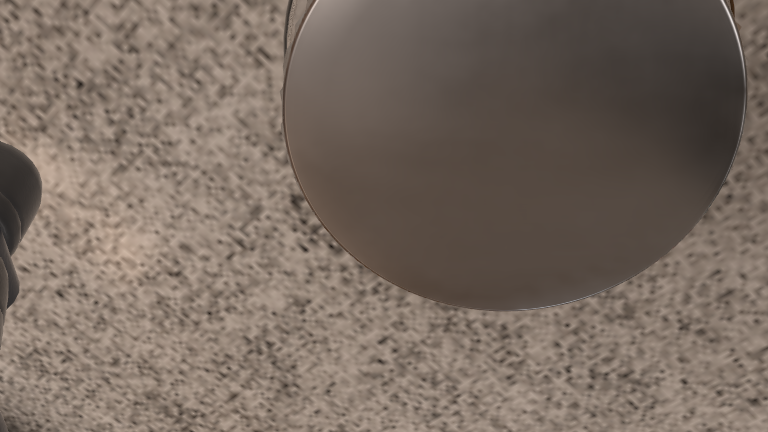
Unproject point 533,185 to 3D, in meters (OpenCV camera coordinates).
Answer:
(0.029, -0.006, 0.139)

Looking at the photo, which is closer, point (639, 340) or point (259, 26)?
point (259, 26)

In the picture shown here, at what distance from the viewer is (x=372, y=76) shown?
13.1 cm

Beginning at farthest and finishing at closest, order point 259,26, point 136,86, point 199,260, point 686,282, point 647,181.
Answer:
1. point 199,260
2. point 686,282
3. point 136,86
4. point 259,26
5. point 647,181

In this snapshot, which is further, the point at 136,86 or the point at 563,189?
the point at 136,86

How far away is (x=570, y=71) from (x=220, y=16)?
202mm

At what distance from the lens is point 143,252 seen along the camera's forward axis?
14.23 inches

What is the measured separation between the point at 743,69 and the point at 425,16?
5.5 cm

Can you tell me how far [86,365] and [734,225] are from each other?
34.3 cm

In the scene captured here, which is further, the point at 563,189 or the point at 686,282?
the point at 686,282

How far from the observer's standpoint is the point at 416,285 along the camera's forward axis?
0.15 m

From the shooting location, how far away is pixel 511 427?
0.40 metres

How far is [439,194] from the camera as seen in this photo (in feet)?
0.47

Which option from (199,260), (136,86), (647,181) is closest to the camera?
(647,181)

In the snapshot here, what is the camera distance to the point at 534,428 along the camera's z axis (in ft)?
1.29

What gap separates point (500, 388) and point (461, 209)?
0.853 feet

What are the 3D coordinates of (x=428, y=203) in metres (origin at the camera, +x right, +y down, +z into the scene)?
(0.009, -0.002, 0.144)

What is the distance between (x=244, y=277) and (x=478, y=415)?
148 mm

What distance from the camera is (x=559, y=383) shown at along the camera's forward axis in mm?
376

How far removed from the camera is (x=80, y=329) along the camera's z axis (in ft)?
1.29

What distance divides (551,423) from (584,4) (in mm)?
313

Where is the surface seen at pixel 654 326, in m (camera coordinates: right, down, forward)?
(0.131, 0.054, 0.350)

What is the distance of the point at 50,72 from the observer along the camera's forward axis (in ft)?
1.03
